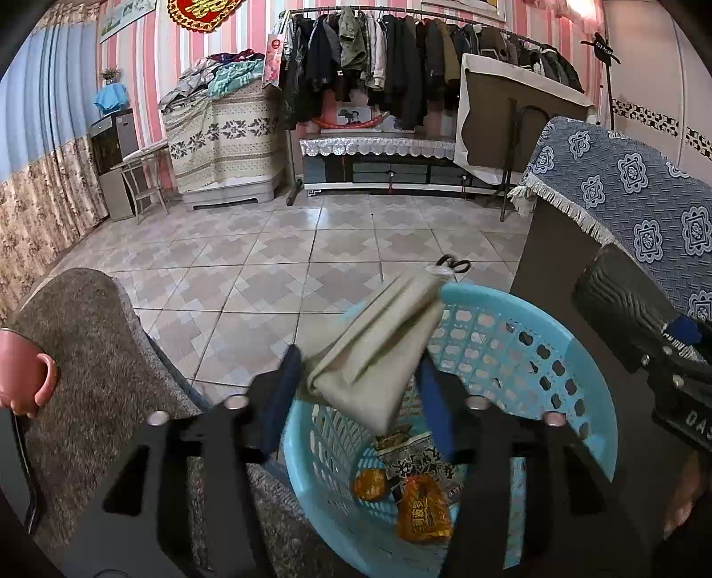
**Taking the surface at x=540, y=145 as the reference, how far behind it is the surface at x=309, y=290 in depth?
Options: 522 mm | 984 mm**
522 mm

**I need to know: is the surface at x=235, y=147 over 700 mm from the camera?
Options: No | Yes**
Yes

**What is the true 3D distance from the surface at x=540, y=145 to the surface at x=389, y=206?
Options: 4332 mm | 1180 mm | 8298 mm | 2261 mm**
1180 mm

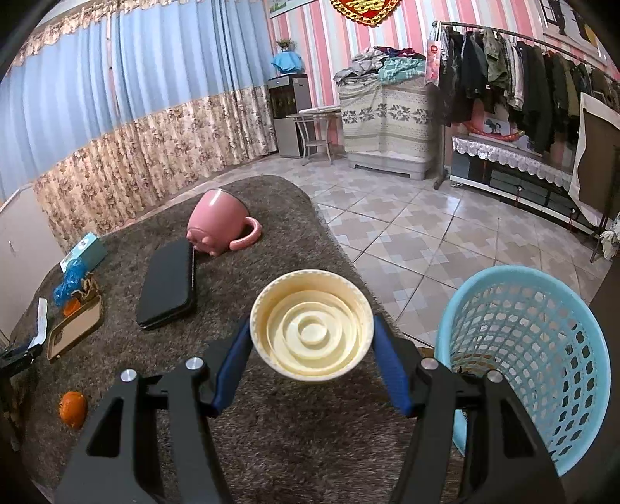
**Taking the surface at x=411, y=178 as the reference, how far behind it is the surface at x=233, y=79 in depth?
Options: 293 mm | 598 mm**
293 mm

**I need to know: is the surface at x=274, y=120 over 4000 mm from the camera?
Options: Yes | No**
No

**What is the true 3D distance from the surface at x=274, y=120 to the surface at x=150, y=325?
Options: 4809 mm | 2855 mm | 1695 mm**
2855 mm

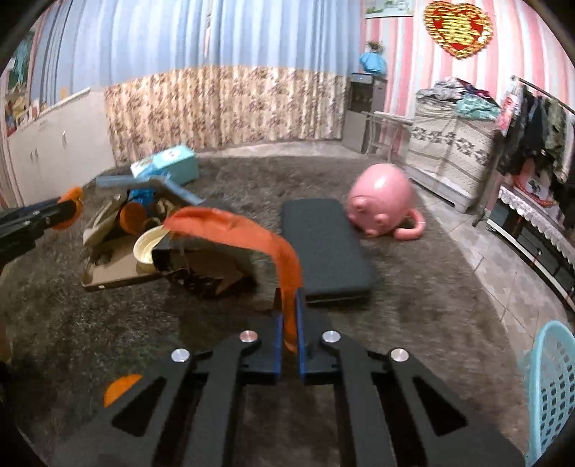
**Taking the surface at x=400, y=226 as the reference, how far behind it is the surface at x=459, y=150 in depth?
Options: 1026 mm | 1515 mm**
1026 mm

**I need to know: is the surface at x=260, y=220 over 200 mm from the camera?
Options: No | Yes**
Yes

**What is the true 3D distance from the surface at x=128, y=185 to the surface at x=260, y=220?
Options: 168 mm | 277 mm**
168 mm

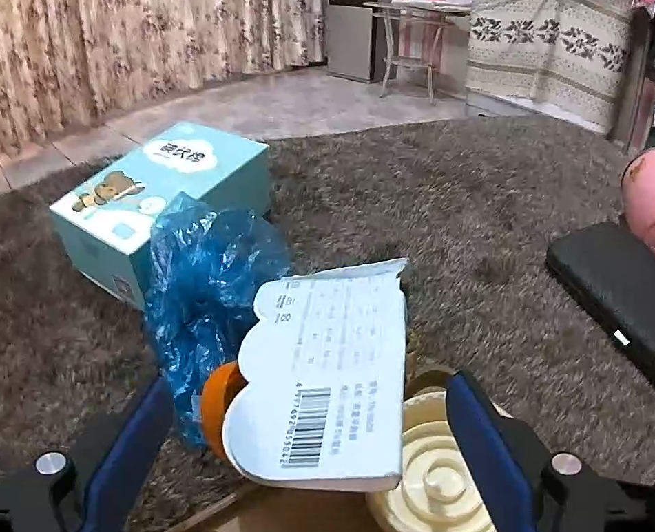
**Taking the surface at x=224, y=294 as the reference, how far behind it is the surface at x=283, y=70 in depth?
Options: 4595 mm | 2462 mm**
2462 mm

**I need to know: is the surface at x=162, y=3 over 1000 mm from the camera?
Options: No | Yes**
Yes

**What is the true 3D distance from the surface at x=396, y=460 to the surface at x=162, y=3?
Options: 4193 mm | 2424 mm | 7251 mm**
2424 mm

